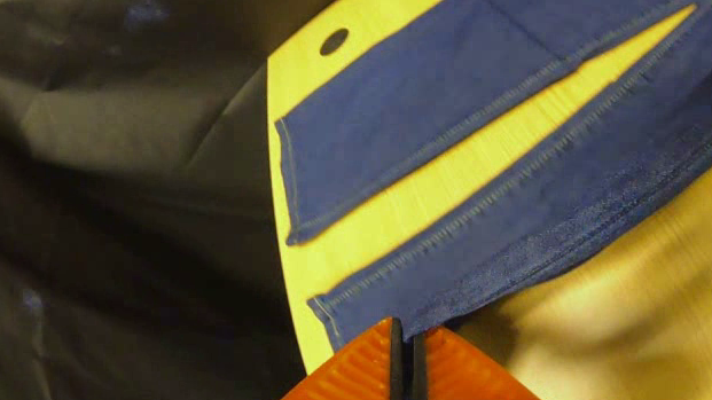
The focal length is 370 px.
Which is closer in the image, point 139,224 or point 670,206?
point 670,206

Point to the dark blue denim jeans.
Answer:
[600, 101]

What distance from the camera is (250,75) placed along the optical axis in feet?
1.92

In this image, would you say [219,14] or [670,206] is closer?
[670,206]

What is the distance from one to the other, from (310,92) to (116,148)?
0.42m

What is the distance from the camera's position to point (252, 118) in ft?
2.17

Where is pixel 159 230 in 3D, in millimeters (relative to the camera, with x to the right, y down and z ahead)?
(-403, 76, 672)

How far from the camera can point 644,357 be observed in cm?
15.0

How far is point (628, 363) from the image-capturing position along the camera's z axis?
6.12 inches

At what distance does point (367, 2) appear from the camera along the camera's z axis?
1.453 feet

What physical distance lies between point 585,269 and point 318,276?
238 mm

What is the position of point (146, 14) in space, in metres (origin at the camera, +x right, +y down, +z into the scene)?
(-0.331, -0.299, 0.417)

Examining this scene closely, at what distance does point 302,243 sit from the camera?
1.224 ft

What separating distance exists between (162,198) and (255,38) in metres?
0.42

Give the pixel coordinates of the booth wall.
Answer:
(84, 101)

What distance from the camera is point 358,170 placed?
1.138ft

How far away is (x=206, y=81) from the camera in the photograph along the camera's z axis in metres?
0.57

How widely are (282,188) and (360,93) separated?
5.98 inches

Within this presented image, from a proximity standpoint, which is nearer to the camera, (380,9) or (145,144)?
(380,9)
